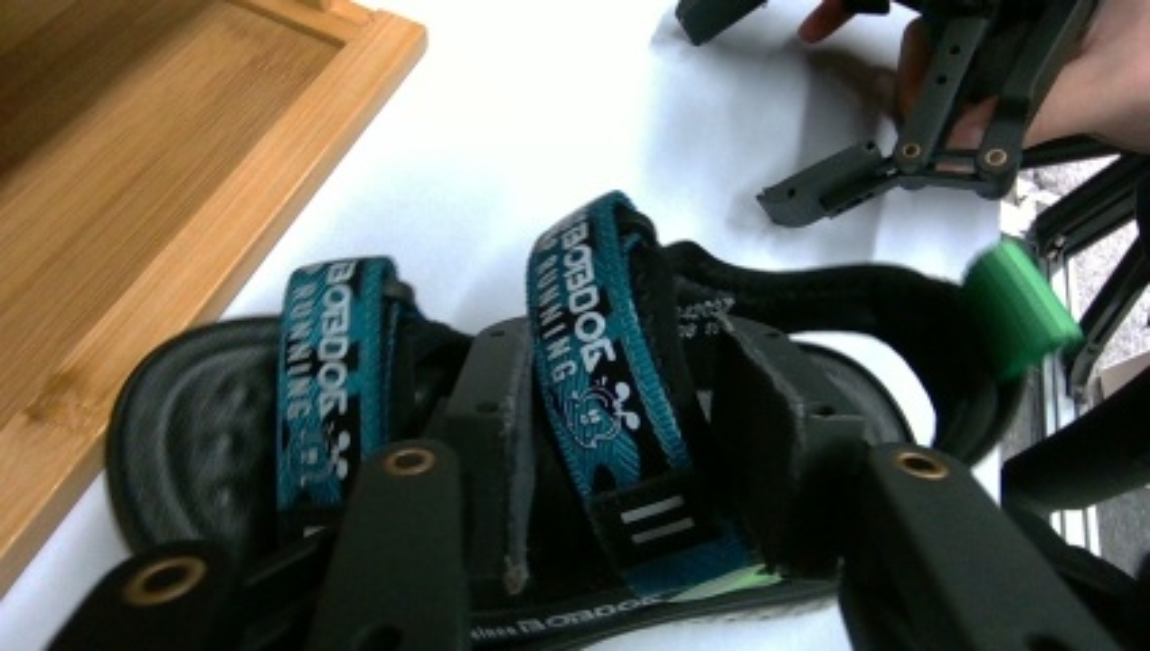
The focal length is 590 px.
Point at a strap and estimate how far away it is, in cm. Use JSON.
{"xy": [611, 378], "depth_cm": 9.0}
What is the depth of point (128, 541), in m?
0.11
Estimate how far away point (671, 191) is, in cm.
21.4
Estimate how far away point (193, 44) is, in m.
0.20
